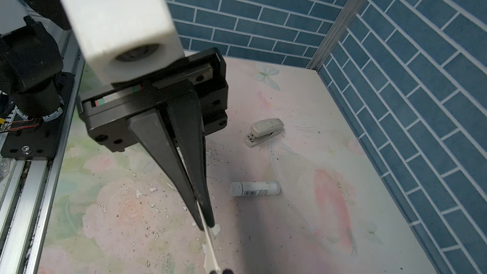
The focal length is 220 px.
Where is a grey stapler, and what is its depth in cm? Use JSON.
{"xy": [266, 128], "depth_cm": 47.6}
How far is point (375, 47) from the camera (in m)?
0.613
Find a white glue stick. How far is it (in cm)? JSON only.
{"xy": [255, 187], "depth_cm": 41.3}
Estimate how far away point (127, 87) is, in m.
0.144
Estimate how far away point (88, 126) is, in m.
0.133
